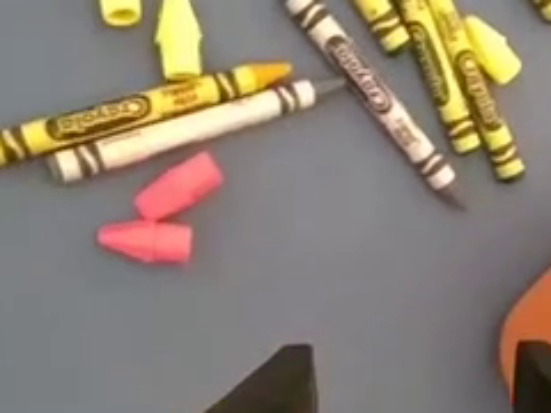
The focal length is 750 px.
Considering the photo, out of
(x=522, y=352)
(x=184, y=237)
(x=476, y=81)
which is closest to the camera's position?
(x=522, y=352)

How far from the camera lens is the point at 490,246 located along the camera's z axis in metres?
0.26

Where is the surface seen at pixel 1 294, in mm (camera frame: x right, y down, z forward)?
(-73, 24, 209)

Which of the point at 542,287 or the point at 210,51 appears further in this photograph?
the point at 542,287

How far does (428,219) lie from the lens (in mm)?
248

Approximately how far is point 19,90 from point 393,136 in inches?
4.37

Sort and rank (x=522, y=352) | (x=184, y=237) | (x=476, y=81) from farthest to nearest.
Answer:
(x=476, y=81) > (x=184, y=237) > (x=522, y=352)

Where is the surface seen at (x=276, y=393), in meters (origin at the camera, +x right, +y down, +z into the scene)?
(0.000, 0.022, 0.087)

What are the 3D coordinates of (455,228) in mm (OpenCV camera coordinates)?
(62, 7, 251)

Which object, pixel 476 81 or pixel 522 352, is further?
pixel 476 81

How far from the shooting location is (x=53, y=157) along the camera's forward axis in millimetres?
209

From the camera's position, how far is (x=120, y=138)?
0.701 feet

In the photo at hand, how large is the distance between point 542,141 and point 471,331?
7.2 cm

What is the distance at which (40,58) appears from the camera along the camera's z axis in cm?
21.4

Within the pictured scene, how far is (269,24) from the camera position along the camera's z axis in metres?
0.23

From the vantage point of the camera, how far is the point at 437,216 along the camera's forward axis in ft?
0.82

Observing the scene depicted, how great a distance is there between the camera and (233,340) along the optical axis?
0.23 meters

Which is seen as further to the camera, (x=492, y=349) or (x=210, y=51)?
(x=492, y=349)

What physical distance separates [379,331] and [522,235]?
0.209ft

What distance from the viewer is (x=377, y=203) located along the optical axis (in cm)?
24.3

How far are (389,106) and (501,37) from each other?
0.175 feet

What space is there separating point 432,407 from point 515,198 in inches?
3.08
